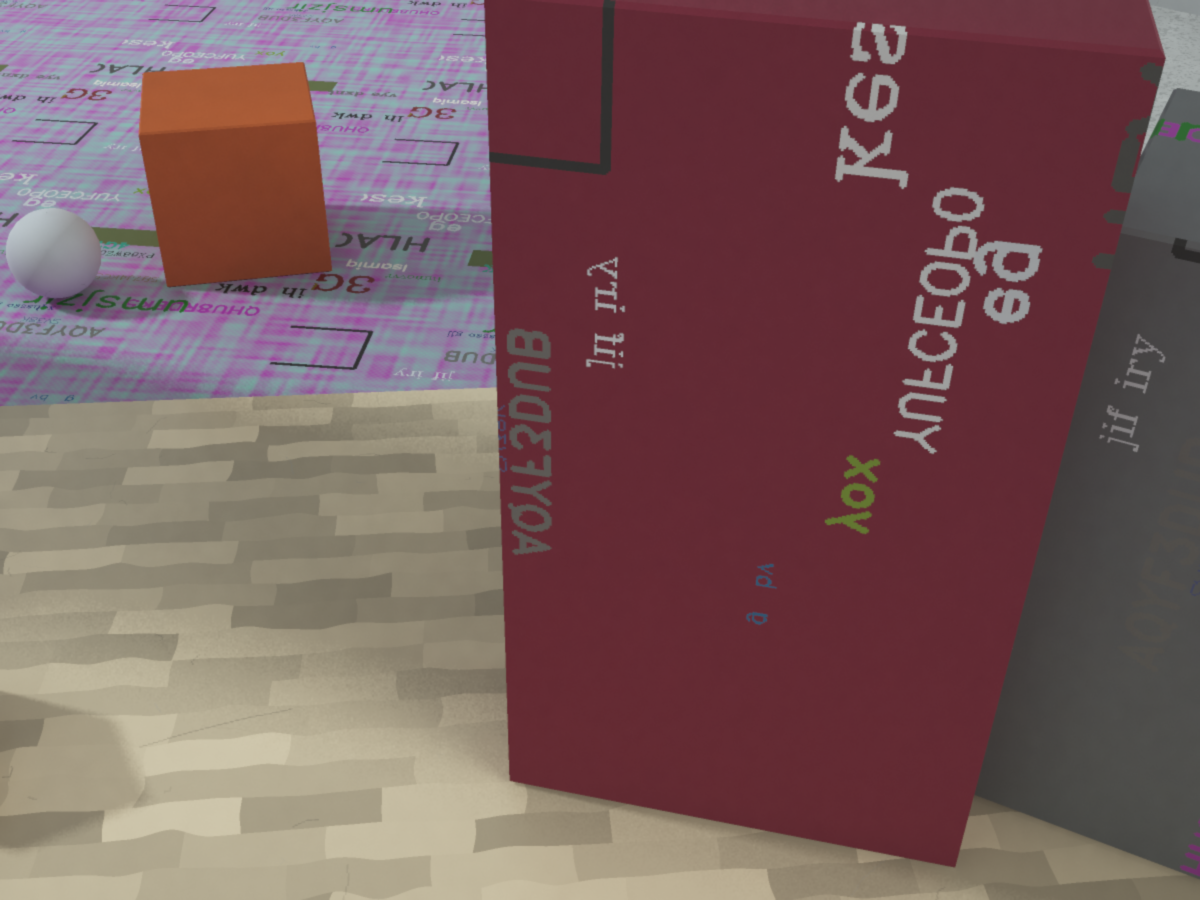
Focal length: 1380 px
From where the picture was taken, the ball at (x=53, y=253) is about 43.5 cm away.
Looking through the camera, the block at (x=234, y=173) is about 44.3 cm away.
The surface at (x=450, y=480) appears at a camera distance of 37.3 cm.
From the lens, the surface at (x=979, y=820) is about 28.2 cm away.
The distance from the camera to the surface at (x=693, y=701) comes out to 26.2 cm.
